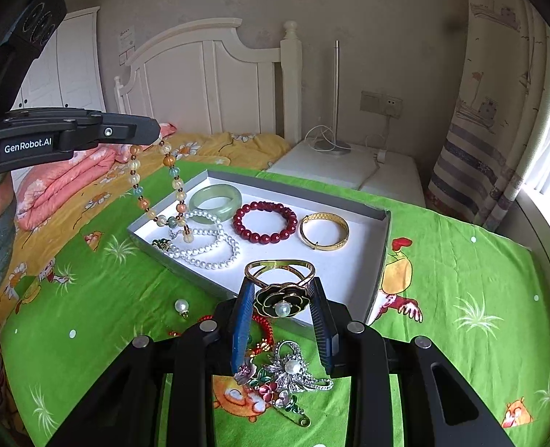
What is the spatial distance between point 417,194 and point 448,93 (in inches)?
19.93

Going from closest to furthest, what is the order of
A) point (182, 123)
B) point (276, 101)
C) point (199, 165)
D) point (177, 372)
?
point (177, 372) → point (199, 165) → point (276, 101) → point (182, 123)

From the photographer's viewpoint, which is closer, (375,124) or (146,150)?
(375,124)

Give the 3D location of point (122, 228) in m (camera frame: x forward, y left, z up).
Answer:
(0.302, 0.246, -0.007)

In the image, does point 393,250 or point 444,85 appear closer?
point 393,250

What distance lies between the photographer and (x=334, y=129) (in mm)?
863

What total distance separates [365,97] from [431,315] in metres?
0.904

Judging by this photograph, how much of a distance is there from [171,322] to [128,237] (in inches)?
6.82

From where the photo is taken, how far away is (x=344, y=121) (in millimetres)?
892

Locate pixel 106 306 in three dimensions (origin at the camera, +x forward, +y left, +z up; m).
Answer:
(0.195, 0.197, -0.094)

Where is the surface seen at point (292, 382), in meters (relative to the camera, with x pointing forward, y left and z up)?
(0.137, -0.012, -0.118)

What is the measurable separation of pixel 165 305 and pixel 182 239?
0.314 ft

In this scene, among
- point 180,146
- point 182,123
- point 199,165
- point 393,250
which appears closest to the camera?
point 393,250

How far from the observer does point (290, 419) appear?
4.64 inches

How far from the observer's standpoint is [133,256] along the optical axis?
0.843 ft

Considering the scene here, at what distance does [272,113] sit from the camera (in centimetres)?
97.9

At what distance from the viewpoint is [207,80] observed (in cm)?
98.8

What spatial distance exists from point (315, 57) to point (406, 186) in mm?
659

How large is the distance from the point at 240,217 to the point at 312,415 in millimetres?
238

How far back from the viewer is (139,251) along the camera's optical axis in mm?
263

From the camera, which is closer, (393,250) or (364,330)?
(364,330)

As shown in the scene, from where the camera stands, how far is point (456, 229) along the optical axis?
0.255 m

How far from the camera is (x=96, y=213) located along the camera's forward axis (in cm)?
64.2
